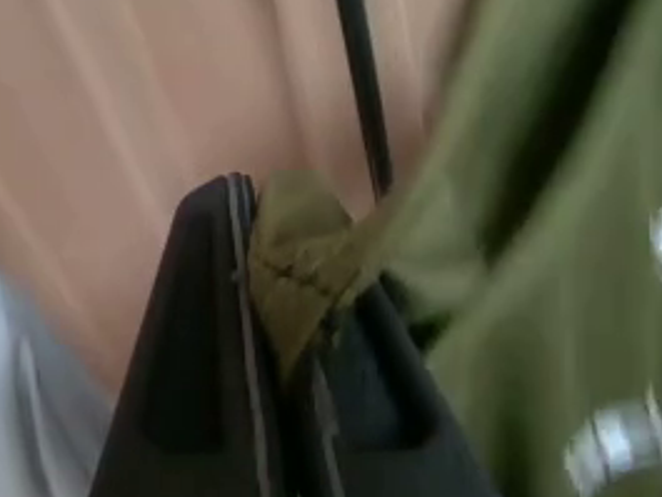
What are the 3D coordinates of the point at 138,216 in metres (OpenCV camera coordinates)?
(-0.201, -0.034, 0.823)

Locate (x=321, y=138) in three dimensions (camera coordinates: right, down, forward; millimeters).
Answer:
(-17, -128, 962)

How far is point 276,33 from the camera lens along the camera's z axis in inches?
33.22

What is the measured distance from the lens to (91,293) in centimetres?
82.6

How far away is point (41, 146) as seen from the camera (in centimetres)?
71.1

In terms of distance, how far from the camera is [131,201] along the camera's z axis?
807 mm

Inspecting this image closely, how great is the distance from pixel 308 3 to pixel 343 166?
22.5 centimetres

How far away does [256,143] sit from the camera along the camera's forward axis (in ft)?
2.93

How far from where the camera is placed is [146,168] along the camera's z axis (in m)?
0.80

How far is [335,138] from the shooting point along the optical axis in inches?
38.79

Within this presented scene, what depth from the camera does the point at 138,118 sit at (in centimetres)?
76.6

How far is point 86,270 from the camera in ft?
2.65

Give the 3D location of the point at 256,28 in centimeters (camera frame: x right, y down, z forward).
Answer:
(-7.9, -22.2, 82.2)
